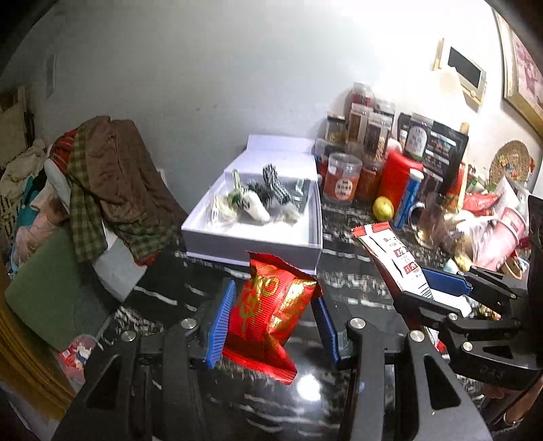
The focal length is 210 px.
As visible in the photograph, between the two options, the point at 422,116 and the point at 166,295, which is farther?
the point at 422,116

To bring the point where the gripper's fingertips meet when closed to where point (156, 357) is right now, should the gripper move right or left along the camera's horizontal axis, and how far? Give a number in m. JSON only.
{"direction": "left", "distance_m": 0.043}

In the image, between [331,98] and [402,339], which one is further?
[331,98]

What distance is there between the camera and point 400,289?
0.131m

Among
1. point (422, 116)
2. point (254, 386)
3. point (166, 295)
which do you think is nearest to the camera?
point (254, 386)

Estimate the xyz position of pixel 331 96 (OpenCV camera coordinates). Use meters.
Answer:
(0.188, -0.417, 0.539)

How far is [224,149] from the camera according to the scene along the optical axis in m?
0.738

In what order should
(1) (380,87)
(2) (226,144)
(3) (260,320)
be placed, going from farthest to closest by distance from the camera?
1. (2) (226,144)
2. (1) (380,87)
3. (3) (260,320)

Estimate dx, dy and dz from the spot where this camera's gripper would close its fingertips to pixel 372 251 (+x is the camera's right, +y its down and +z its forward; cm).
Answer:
(8.0, -1.8, 2.0)

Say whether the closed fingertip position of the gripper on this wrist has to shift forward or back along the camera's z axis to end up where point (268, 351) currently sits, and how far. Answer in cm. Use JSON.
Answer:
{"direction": "back", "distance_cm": 4.4}

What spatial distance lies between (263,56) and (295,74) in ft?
0.399

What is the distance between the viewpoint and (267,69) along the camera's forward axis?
52.5cm

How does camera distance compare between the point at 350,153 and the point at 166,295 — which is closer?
the point at 166,295

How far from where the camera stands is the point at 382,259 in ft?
0.481

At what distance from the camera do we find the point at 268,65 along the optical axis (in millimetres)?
516

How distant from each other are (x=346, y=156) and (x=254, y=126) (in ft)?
1.156

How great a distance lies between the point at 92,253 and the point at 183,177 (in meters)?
0.521

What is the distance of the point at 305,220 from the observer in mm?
433

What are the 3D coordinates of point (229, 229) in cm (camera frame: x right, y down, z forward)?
(-8.0, 0.0, 39.9)

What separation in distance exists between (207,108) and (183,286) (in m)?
0.649

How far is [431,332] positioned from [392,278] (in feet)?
0.199

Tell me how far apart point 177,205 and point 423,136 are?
0.944m

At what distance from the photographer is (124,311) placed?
0.794ft

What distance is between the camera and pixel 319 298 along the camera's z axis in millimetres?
99

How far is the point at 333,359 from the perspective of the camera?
0.066 meters

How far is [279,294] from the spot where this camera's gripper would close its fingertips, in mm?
35

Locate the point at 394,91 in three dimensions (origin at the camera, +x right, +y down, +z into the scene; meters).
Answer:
(0.383, -0.430, 0.455)
